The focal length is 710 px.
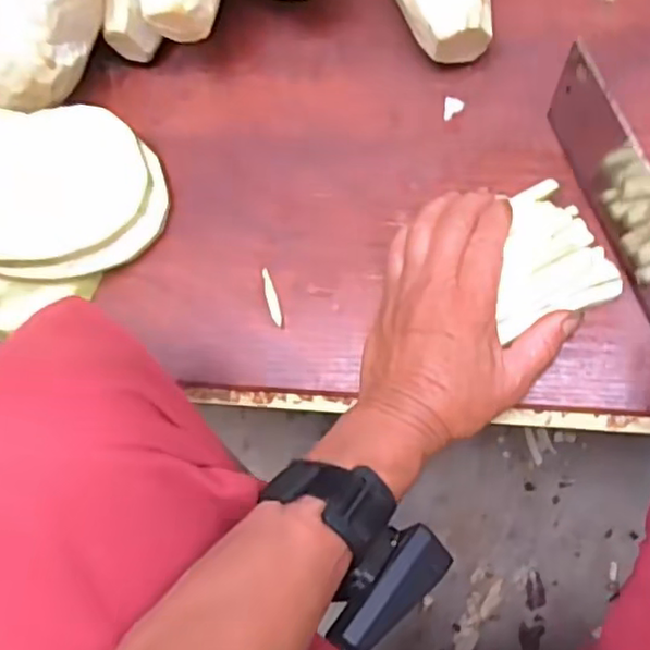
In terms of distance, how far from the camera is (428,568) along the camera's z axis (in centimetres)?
35.4

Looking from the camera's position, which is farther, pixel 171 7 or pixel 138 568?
pixel 171 7

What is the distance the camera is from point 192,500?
0.30 metres

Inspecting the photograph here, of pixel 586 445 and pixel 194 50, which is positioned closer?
pixel 194 50

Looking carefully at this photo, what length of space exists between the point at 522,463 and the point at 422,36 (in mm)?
395

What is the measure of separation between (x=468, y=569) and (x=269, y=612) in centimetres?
40.2

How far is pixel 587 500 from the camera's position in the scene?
0.62 meters

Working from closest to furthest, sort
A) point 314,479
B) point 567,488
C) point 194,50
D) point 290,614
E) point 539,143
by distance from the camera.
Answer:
point 290,614 < point 314,479 < point 539,143 < point 194,50 < point 567,488

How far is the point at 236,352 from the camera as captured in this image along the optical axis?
43.8cm

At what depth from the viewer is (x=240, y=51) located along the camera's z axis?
48.1cm

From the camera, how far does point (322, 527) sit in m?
0.32

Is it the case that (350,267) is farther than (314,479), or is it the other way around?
(350,267)

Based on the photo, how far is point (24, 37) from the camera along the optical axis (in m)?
0.44

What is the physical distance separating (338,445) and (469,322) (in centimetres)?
9.1

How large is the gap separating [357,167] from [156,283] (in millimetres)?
143

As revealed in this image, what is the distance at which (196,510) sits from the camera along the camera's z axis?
309mm

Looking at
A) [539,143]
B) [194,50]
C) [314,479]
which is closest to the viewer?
[314,479]

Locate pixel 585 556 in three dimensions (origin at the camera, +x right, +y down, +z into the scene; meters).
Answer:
(0.240, 0.213, 0.608)

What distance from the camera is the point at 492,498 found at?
64.1 centimetres

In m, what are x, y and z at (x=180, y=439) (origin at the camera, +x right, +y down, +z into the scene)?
(-0.061, 0.052, 0.325)

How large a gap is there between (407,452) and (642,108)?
10.09 inches

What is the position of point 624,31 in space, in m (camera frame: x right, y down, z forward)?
(0.189, -0.183, 0.425)

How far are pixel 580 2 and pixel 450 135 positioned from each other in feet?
0.39
